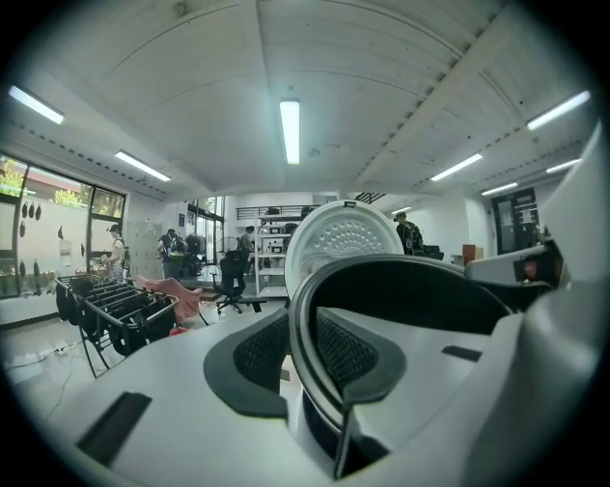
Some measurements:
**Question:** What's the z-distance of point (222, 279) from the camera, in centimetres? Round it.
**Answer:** 232 centimetres.

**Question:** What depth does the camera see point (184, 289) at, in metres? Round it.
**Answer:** That's 1.41 metres.

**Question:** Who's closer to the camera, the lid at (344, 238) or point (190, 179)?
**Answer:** The lid at (344, 238) is in front.

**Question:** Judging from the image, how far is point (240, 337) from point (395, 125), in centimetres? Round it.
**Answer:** Roughly 278 centimetres in a straight line.

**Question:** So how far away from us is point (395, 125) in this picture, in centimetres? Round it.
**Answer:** The camera is 162 centimetres from point (395, 125).

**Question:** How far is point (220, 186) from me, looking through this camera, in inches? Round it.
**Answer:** Depth: 130 inches.

